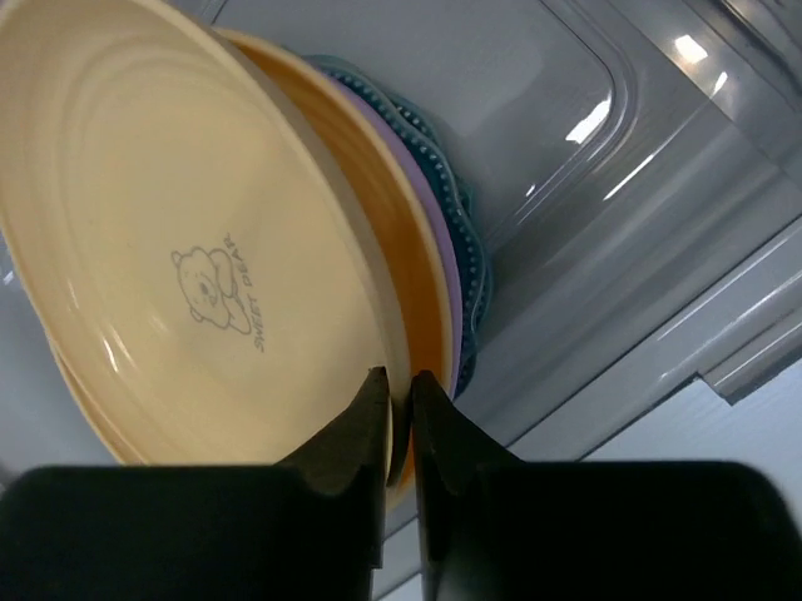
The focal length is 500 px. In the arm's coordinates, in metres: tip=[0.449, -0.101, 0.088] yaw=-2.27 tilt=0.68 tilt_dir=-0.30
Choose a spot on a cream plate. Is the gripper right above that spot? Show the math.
Cream plate: pixel (191, 237)
Spot straight below the gripper: (412, 364)
Gap right in the picture ≈ -0.087 m
Gap up in the picture ≈ 0.039 m
Picture right, in the arm's axes = (cos(yaw), sin(yaw)) = (cos(-2.27), sin(-2.27)) = (-0.644, -0.765)
Picture up, in the arm's axes = (-sin(yaw), cos(yaw)) = (0.765, -0.644)
Move = gap right × picture right + gap up × picture up = -0.087 × (-0.644, -0.765) + 0.039 × (0.765, -0.644) = (0.086, 0.041) m
Goal = tip + move = (0.449, -0.101) + (0.086, 0.041) = (0.535, -0.060) m
Length of the move = √(0.086² + 0.041²) = 0.095 m
Lined up (within 0.02 m)? 0.095 ≥ 0.02, so no
